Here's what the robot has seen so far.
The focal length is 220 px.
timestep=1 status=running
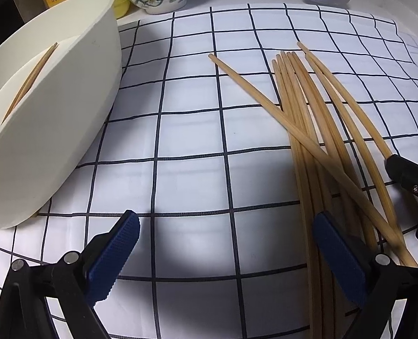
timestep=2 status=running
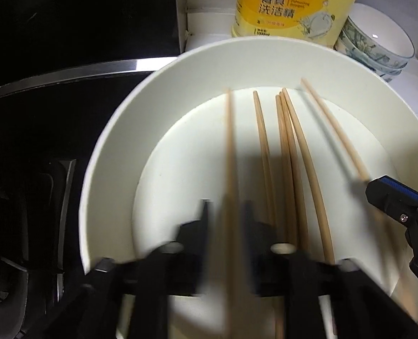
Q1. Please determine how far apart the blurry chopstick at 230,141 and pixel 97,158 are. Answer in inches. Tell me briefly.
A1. Approximately 4.4in.

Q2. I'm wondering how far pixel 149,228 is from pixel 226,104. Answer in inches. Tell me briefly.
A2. 5.1in

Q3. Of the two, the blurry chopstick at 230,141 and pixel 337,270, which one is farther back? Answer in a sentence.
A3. It's the blurry chopstick at 230,141.

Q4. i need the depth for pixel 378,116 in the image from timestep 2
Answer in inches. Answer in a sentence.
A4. The depth is 6.9in.

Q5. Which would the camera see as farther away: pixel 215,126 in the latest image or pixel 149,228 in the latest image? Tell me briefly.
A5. Pixel 215,126 in the latest image.

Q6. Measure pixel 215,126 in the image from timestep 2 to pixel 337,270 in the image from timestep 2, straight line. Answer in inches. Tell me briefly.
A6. Close to 6.0in.

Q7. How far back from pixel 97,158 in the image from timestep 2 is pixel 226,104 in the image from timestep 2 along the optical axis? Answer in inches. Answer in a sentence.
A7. It's 3.3in deeper.

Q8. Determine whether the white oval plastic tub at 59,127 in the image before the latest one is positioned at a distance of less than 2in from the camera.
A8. No

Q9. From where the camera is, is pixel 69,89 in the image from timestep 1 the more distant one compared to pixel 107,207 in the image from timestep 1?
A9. No

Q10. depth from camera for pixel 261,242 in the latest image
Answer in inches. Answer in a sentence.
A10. Pixel 261,242 in the latest image sits about 3.3in away.

